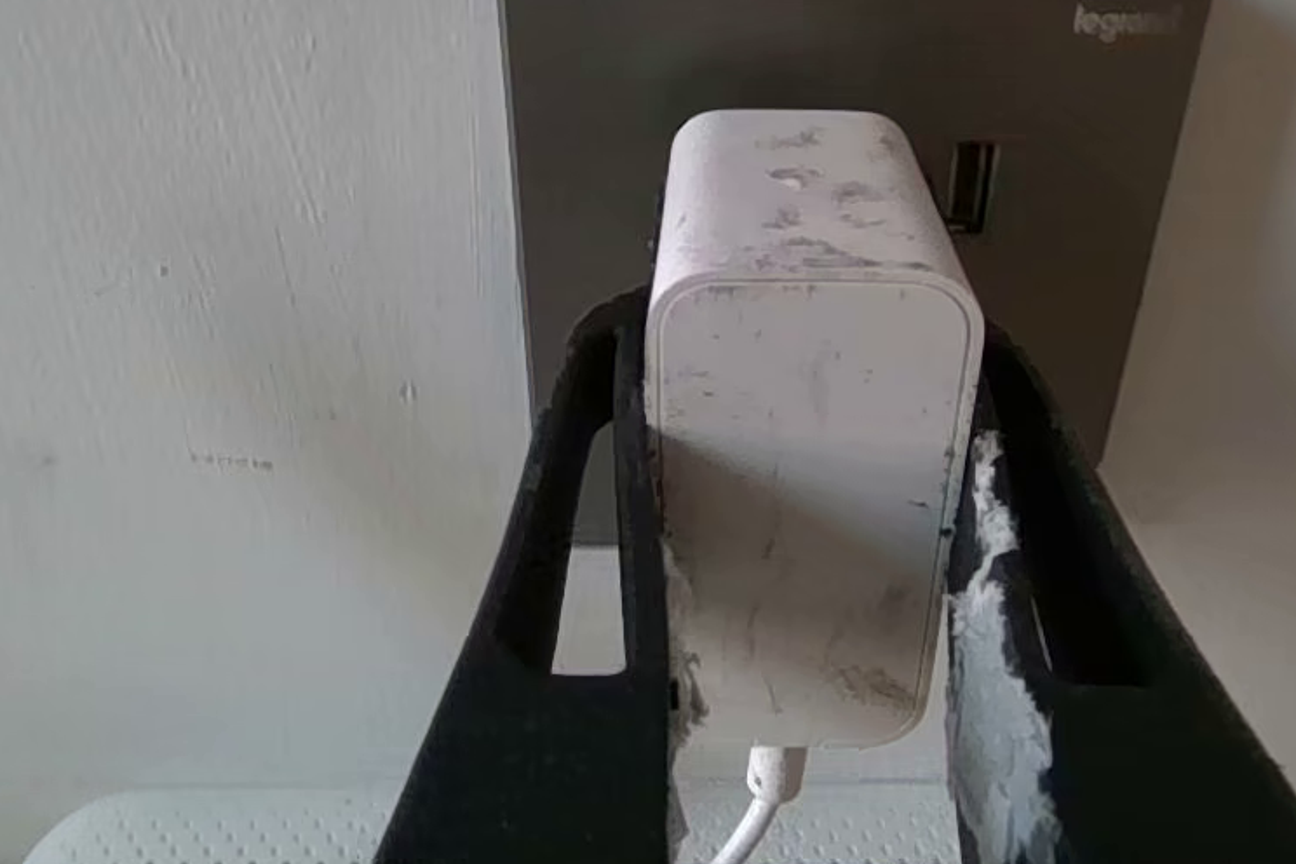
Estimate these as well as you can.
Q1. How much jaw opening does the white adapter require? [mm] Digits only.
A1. 27

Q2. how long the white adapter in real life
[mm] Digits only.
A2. 64

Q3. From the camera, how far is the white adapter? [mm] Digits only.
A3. 97

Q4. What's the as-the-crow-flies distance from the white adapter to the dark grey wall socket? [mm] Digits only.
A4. 62

